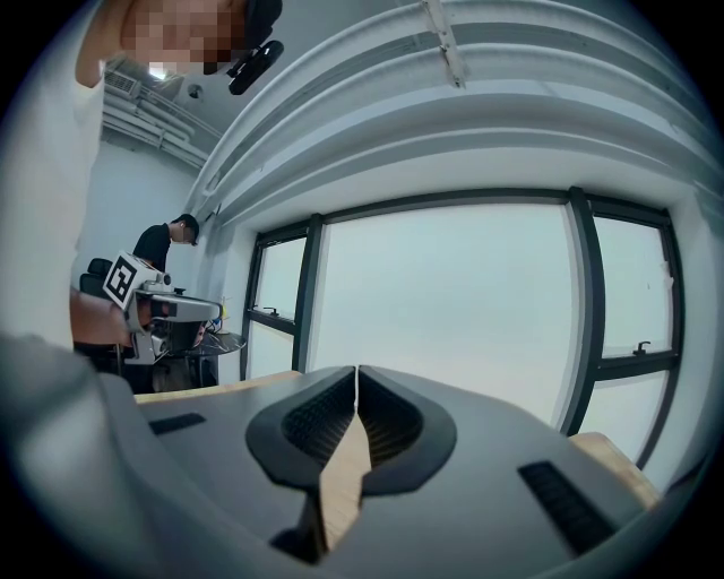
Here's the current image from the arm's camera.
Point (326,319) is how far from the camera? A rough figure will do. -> Looks like 118 cm.
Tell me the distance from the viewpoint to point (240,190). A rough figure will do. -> Point (240,190) sits about 126 cm away.
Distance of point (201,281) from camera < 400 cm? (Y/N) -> Y
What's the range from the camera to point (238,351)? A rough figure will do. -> Roughly 152 cm from the viewpoint.
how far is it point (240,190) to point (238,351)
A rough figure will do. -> My estimate is 161 cm.
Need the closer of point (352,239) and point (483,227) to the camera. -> It looks like point (483,227) is nearer.
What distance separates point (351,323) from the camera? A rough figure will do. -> Looks like 107 cm.
